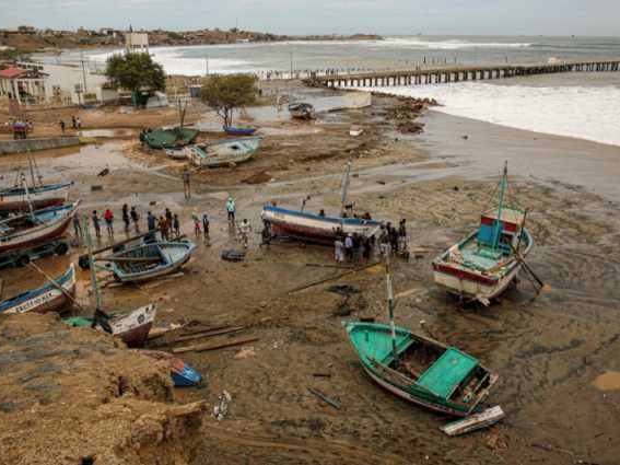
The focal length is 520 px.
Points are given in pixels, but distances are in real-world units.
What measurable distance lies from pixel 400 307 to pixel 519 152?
77.5ft

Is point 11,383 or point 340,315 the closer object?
point 11,383

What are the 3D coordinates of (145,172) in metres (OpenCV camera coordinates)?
(-10.05, -3.69, 31.89)

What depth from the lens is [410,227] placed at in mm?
22281

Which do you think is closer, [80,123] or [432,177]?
[432,177]

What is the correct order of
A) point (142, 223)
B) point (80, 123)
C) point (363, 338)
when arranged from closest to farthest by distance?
1. point (363, 338)
2. point (142, 223)
3. point (80, 123)

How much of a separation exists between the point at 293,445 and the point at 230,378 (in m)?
2.86

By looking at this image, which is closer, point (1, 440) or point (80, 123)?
point (1, 440)

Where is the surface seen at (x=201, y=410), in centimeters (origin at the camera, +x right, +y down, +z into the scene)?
(-129, 212, 617)

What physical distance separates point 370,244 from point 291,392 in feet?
29.1

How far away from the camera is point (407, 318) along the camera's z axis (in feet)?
49.5

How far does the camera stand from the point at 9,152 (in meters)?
37.3

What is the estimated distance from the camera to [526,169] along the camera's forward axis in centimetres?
3054

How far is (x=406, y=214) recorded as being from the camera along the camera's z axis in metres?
23.6

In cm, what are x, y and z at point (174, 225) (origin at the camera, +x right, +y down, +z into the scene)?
(-557, -27, 2136)

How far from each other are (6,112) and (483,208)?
48.3m

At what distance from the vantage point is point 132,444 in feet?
17.7

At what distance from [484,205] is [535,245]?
5.17m

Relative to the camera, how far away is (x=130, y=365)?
25.6 ft

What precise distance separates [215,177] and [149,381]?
2442cm

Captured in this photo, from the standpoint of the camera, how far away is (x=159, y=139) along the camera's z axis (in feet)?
124

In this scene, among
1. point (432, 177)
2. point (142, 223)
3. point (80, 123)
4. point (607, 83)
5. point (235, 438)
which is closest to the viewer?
point (235, 438)

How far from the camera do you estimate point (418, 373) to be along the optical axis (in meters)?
12.0
